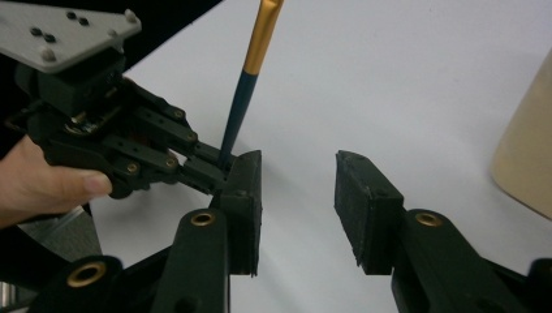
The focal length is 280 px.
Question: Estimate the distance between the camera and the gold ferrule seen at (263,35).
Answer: 0.103 meters

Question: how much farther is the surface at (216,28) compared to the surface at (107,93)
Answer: 0.251 meters

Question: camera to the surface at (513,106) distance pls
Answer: 0.220 meters

